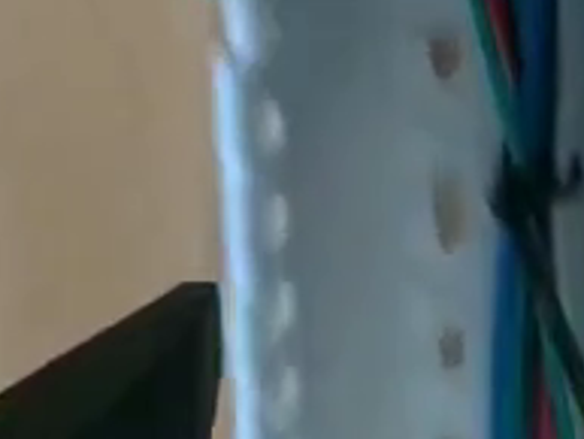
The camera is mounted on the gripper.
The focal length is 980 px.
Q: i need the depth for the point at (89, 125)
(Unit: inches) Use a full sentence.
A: From where the picture was taken, the point at (89, 125) is about 6.5 inches away.
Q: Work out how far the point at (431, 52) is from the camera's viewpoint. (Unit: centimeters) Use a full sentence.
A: Seen from the camera, the point at (431, 52) lies at a depth of 14.6 centimeters.
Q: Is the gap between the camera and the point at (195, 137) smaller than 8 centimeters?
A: No
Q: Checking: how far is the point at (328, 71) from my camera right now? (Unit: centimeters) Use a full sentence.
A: Seen from the camera, the point at (328, 71) lies at a depth of 14.9 centimeters.
